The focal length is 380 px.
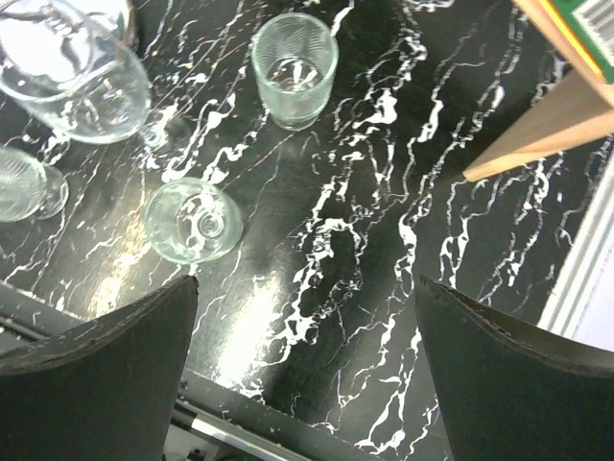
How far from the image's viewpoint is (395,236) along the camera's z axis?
415 mm

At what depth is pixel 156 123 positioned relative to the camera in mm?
405

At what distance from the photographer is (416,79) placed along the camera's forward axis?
1.381 ft

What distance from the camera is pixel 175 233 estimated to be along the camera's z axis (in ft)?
1.28

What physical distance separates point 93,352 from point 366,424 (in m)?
0.39

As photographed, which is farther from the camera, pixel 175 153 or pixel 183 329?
pixel 175 153

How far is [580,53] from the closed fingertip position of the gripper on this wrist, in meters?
0.20

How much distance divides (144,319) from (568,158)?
19.09 inches

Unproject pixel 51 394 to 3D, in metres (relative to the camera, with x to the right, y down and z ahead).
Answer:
(-0.045, 0.028, 0.064)

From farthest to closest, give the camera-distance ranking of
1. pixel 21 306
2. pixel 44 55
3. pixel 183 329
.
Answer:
pixel 21 306, pixel 44 55, pixel 183 329

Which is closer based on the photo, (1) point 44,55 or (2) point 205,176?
(1) point 44,55

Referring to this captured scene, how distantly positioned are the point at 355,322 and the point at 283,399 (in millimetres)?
114

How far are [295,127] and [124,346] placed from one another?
34.3cm

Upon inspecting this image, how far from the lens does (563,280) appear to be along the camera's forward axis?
0.42m

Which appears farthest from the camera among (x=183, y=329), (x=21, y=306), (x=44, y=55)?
(x=21, y=306)

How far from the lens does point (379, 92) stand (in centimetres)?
41.9

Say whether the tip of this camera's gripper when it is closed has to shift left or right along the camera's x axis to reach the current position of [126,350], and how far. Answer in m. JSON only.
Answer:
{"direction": "left", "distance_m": 0.043}

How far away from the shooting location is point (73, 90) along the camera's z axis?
22.3 centimetres

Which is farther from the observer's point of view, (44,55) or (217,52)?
(217,52)

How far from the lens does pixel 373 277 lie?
0.41 m

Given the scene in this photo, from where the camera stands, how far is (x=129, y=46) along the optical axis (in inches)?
15.49

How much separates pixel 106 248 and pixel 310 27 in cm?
30.1

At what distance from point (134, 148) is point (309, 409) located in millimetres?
340

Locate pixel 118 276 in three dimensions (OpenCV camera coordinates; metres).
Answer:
(-0.206, 0.044, 0.400)

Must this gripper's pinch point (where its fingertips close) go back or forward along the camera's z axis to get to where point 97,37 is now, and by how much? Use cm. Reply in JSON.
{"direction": "forward", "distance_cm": 7.2}

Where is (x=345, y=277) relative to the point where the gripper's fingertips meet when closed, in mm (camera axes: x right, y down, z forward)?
(40, 27, 262)

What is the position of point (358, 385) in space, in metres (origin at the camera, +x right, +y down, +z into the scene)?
(0.052, 0.165, 0.409)
